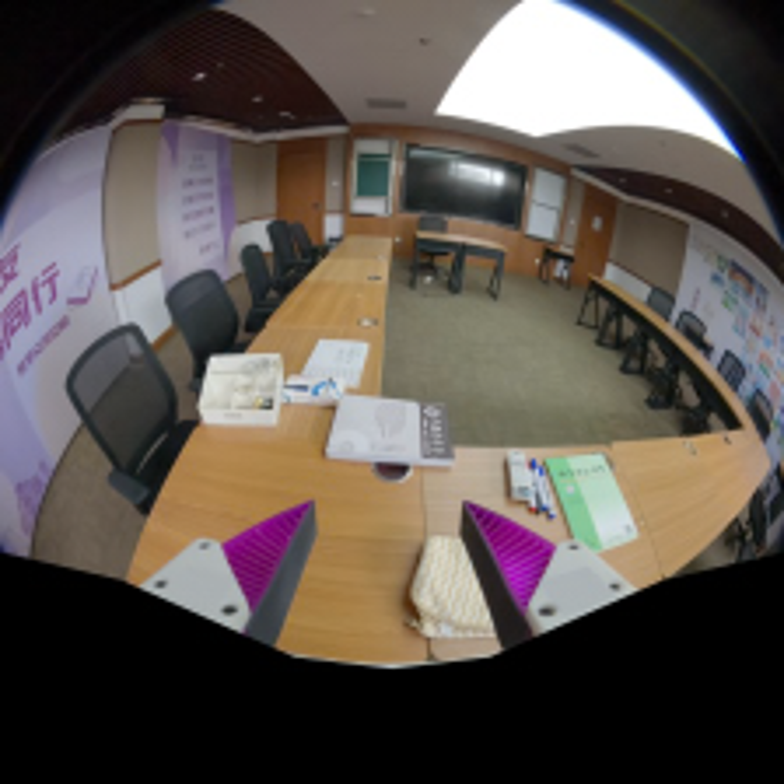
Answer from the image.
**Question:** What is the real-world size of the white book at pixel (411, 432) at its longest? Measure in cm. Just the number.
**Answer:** 27.6

